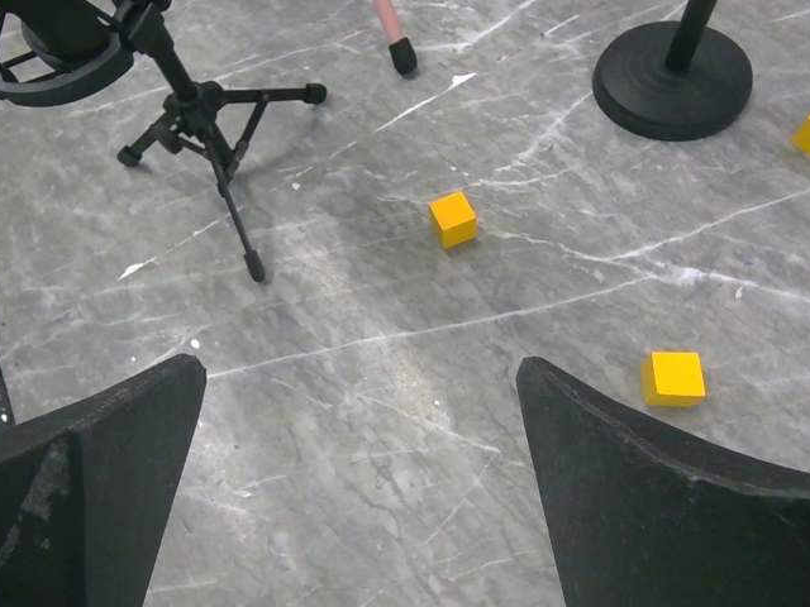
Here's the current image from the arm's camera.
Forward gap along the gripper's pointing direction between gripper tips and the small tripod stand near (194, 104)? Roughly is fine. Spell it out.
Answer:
Two hundred forty-nine millimetres
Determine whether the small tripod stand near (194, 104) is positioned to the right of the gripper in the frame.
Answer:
Nope
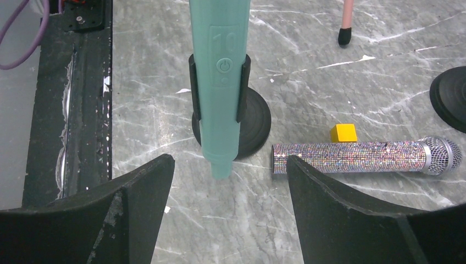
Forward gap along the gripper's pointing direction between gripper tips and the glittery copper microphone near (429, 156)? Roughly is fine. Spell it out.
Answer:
Eighty millimetres
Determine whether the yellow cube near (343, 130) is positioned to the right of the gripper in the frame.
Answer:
Yep
